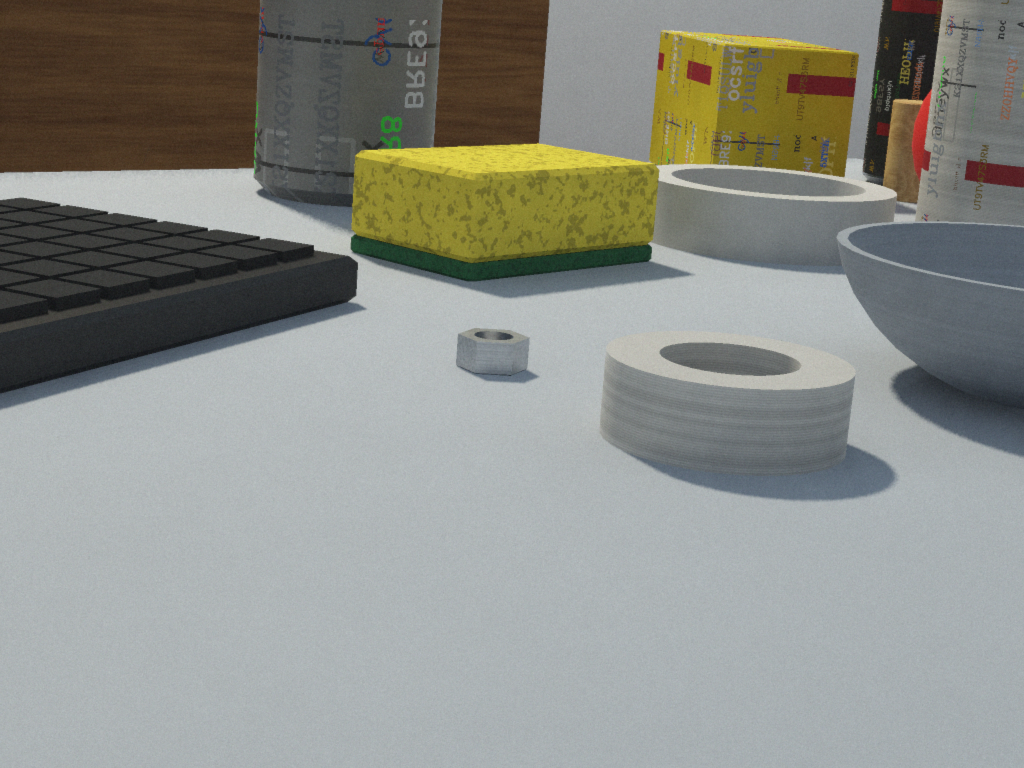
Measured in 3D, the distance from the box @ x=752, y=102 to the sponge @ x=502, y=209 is 29.0 cm.
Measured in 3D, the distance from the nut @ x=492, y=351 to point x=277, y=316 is 7.4 cm.
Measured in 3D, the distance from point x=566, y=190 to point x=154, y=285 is 18.1 cm.
